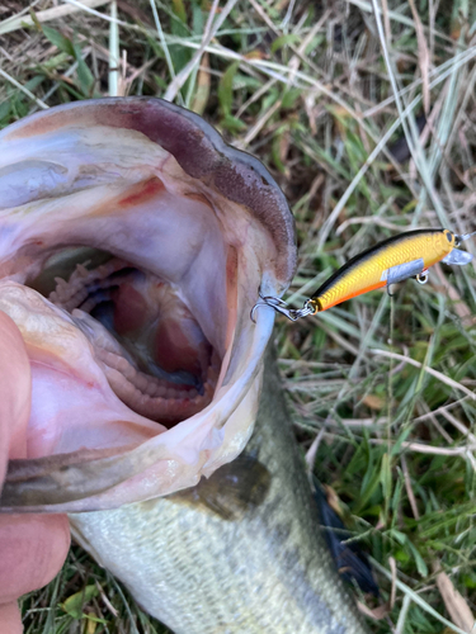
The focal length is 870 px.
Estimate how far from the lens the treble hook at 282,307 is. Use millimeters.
Depth: 303 mm.

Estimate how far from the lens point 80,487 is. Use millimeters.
Depth: 283 mm.

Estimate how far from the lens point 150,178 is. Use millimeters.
Depth: 330 mm.

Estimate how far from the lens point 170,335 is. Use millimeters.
Depth: 380 mm.

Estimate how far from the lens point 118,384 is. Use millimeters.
Depth: 342 mm.

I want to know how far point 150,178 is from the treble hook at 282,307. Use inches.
Roughly 2.9 in in a straight line.

